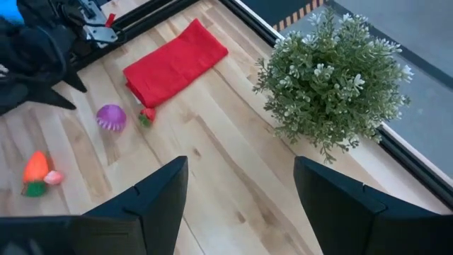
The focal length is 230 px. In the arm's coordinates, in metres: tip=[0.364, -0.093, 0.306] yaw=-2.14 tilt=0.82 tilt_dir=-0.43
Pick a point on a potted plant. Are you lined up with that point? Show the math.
Potted plant: pixel (348, 88)
Where the gripper would land, going straight down: (258, 219)
Error right in the picture ≈ 0.112 m
Error up in the picture ≈ 0.122 m
Picture right, in the arm's axes = (cos(yaw), sin(yaw)) = (cos(-2.14), sin(-2.14)) = (-0.539, -0.842)
Picture up, in the arm's axes = (-sin(yaw), cos(yaw)) = (0.842, -0.539)
Move = error right * picture right + error up * picture up = 0.112 * (-0.539, -0.842) + 0.122 * (0.842, -0.539) = (0.042, -0.160) m
Goal = tip + move = (0.364, -0.093) + (0.042, -0.160) = (0.406, -0.253) m
Length of the move = sqrt(0.042^2 + (-0.160)^2) = 0.165 m
Lined up (within 0.02 m)? 0.165 >= 0.02, so no
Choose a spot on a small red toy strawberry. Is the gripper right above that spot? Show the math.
Small red toy strawberry: pixel (146, 116)
Where the gripper would land, going straight down: (258, 219)
Error right in the picture ≈ -0.212 m
Error up in the picture ≈ 0.194 m
Picture right, in the arm's axes = (cos(yaw), sin(yaw)) = (cos(-2.14), sin(-2.14)) = (-0.539, -0.842)
Picture up, in the arm's axes = (-sin(yaw), cos(yaw)) = (0.842, -0.539)
Move = error right * picture right + error up * picture up = -0.212 * (-0.539, -0.842) + 0.194 * (0.842, -0.539) = (0.278, 0.074) m
Goal = tip + move = (0.364, -0.093) + (0.278, 0.074) = (0.642, -0.019) m
Length of the move = sqrt(0.278^2 + 0.074^2) = 0.288 m
Lined up (within 0.02 m)? 0.288 >= 0.02, so no
